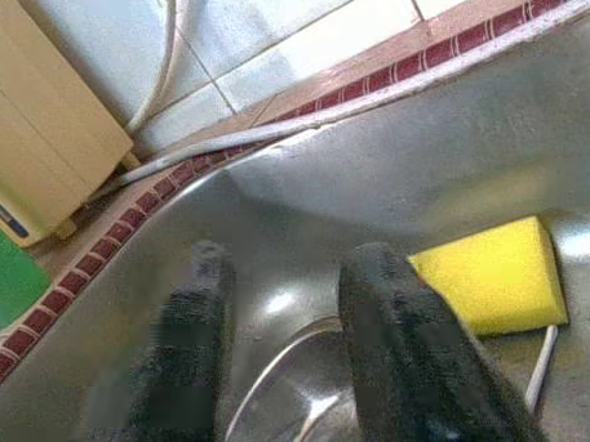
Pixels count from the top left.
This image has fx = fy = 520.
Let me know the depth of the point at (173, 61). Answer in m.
0.466 metres
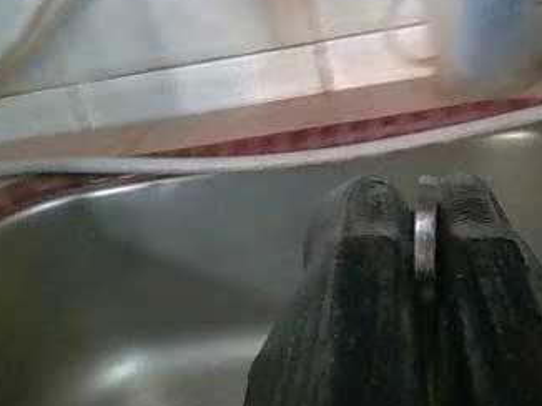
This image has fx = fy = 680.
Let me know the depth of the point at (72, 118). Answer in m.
0.516 metres
